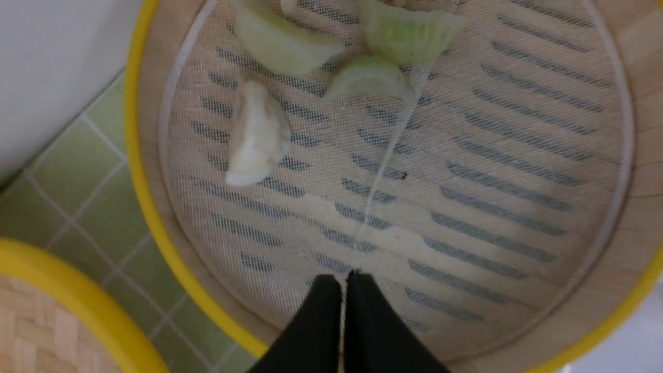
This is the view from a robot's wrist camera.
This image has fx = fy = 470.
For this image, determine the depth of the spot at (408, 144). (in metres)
Around 0.245 meters
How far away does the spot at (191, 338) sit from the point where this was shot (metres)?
Around 0.263 meters
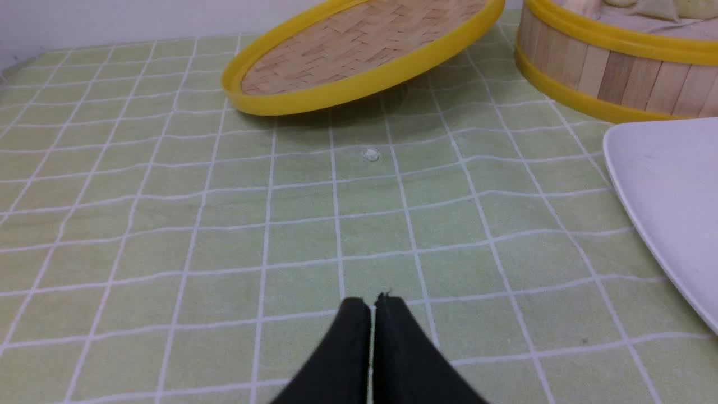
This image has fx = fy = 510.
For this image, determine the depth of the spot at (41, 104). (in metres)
Around 0.479 meters
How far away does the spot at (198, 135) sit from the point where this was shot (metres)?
Around 0.428 meters
